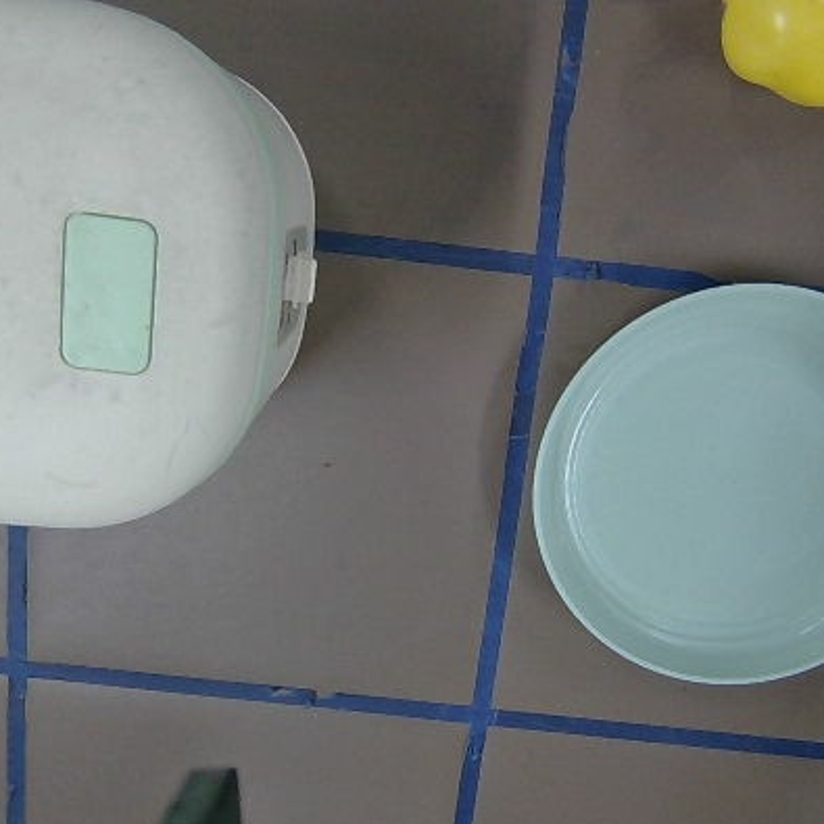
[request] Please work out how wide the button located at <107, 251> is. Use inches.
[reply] 1.0 inches.
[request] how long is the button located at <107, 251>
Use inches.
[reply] 1.7 inches.
